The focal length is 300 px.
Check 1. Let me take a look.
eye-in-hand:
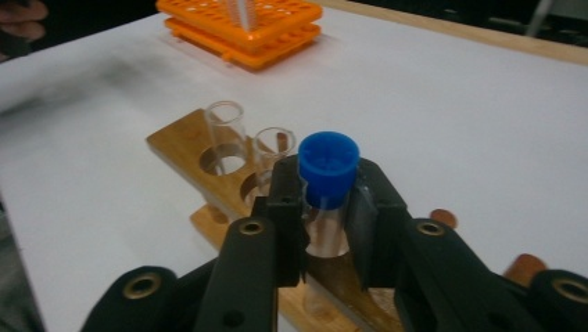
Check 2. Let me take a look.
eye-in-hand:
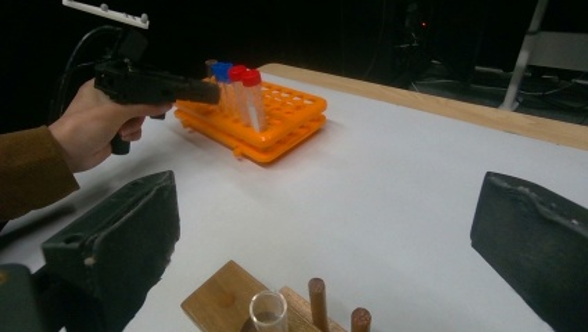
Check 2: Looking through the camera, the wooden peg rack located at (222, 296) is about 154 mm away.
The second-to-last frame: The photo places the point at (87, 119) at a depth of 327 mm.
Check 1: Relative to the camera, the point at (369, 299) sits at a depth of 80 mm.
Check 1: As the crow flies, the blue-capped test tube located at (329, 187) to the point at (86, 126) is 334 mm.
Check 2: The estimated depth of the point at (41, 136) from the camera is 300 mm.
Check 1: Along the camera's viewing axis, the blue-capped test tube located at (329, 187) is 81 mm out.
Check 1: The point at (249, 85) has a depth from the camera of 351 mm.
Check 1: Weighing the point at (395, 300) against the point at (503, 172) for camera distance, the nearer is the point at (395, 300).
